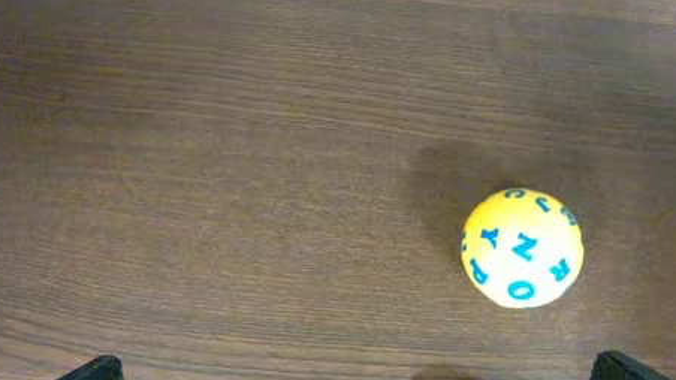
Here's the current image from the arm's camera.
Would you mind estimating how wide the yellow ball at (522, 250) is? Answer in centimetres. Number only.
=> 6.2
